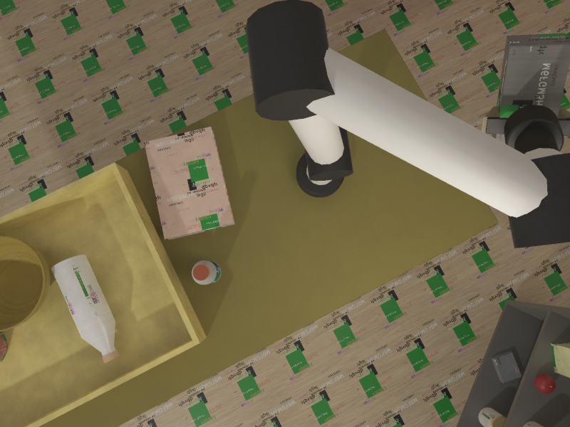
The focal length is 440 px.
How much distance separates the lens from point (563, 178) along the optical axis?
42.8 cm

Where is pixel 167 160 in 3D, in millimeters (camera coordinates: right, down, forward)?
(-250, -113, 943)

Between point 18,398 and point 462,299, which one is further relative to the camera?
point 462,299

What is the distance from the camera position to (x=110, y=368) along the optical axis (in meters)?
0.913

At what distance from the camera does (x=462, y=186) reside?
44.8cm

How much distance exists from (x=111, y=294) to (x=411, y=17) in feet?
5.622

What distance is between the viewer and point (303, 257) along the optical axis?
0.947 metres

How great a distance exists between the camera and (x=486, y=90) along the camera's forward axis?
189.9 cm

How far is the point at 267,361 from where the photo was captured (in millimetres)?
1750

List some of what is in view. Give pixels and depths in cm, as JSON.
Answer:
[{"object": "book", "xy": [189, 183], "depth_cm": 93.7}, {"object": "bottle", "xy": [206, 272], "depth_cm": 83.4}]

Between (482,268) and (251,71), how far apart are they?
1.650m

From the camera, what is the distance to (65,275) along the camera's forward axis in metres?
0.870

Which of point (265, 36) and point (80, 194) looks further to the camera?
point (80, 194)

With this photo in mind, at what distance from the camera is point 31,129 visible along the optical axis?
73.52 inches

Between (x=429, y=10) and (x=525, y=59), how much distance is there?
1.523 meters

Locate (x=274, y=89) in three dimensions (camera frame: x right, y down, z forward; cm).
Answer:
(-0.9, -11.1, 39.4)

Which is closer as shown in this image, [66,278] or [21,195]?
[66,278]

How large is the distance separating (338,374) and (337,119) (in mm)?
1512
